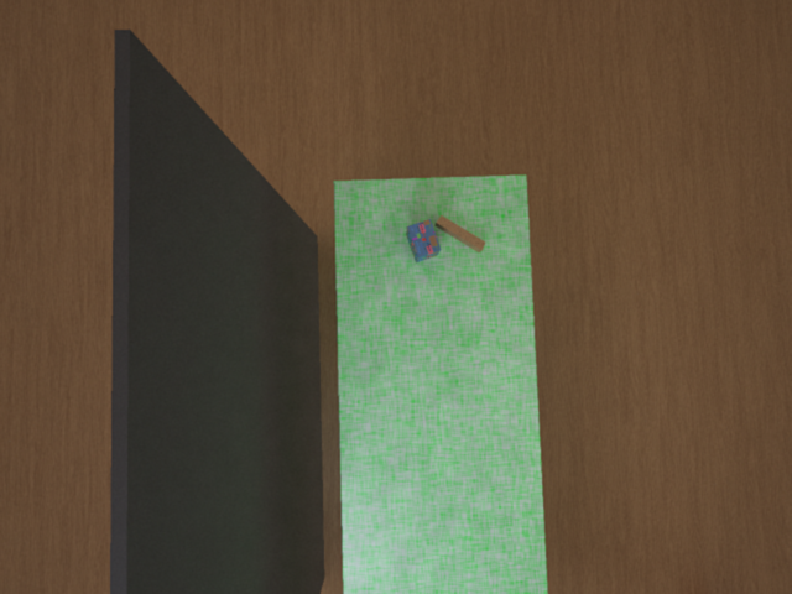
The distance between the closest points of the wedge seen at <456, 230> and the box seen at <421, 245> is 0.019 m.
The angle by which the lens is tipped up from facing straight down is 3 deg.
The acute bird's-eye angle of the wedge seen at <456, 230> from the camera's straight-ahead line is 58 deg.
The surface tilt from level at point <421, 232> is 0 deg.
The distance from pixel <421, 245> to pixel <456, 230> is 0.126 m.
